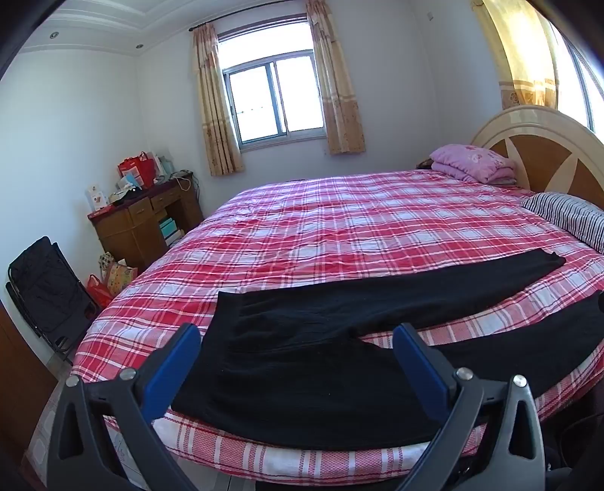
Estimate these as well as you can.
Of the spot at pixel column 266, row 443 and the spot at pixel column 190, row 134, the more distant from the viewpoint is the spot at pixel column 190, row 134.
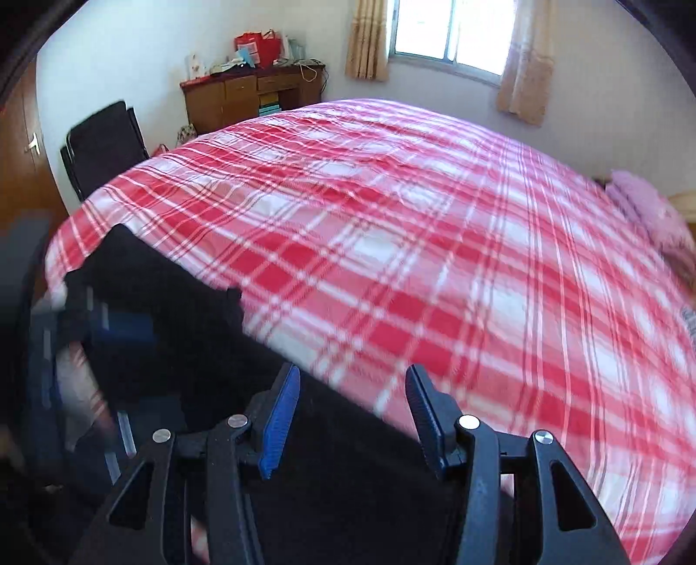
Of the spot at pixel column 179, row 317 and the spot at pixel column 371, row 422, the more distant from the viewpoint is the spot at pixel column 179, row 317.
